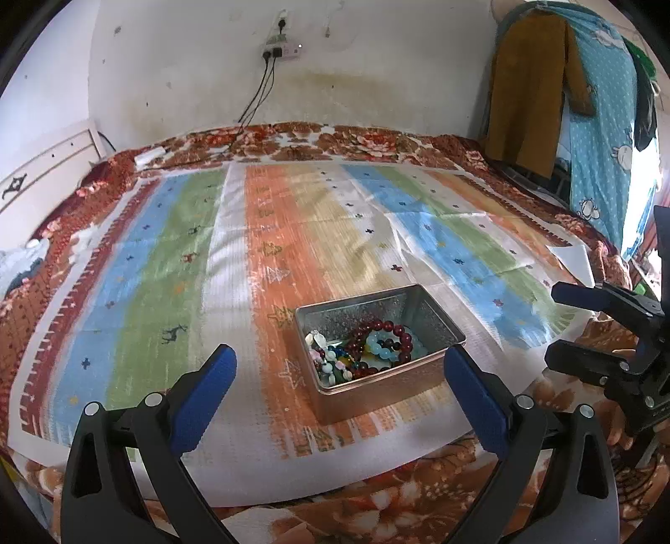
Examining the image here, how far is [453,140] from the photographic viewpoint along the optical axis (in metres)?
1.12

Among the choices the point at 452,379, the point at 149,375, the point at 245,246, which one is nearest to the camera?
the point at 452,379

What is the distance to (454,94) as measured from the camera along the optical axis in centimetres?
106.4

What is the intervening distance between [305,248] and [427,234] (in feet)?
0.85

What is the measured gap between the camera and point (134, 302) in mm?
282

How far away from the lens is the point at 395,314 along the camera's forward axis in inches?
11.42

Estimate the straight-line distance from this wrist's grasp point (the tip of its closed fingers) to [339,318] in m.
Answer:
0.13

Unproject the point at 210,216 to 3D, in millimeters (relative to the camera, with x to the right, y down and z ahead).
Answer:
(-273, -128, 486)

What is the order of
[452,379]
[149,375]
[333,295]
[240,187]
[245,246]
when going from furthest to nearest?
[240,187], [245,246], [333,295], [149,375], [452,379]

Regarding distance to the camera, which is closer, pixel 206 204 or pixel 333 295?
pixel 333 295

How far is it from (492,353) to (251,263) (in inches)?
14.41

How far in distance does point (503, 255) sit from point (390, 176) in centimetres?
46.4

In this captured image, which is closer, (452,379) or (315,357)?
(452,379)

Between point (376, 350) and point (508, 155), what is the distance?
1311 mm

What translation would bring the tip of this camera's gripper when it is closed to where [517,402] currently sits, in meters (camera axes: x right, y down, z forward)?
(0.058, 0.006, -0.069)

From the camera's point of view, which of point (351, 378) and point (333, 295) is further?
point (333, 295)

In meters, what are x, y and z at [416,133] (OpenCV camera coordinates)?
(0.416, -0.773, 1.190)

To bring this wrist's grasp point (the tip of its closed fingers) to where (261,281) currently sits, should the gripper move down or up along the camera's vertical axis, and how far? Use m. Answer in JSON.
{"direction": "up", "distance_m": 0.028}

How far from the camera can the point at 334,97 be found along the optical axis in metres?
0.99

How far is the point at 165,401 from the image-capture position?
0.06 meters

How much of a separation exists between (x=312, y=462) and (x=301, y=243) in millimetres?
343

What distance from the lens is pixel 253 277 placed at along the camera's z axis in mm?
359

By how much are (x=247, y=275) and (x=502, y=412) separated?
1.167ft

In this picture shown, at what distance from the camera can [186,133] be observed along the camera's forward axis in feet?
2.92

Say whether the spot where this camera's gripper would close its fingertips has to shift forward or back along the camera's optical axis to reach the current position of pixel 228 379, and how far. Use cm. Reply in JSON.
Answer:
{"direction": "back", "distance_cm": 3.4}

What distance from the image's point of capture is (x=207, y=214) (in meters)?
0.49

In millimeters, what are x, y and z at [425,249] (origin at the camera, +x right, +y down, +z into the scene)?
(165, -53, 475)
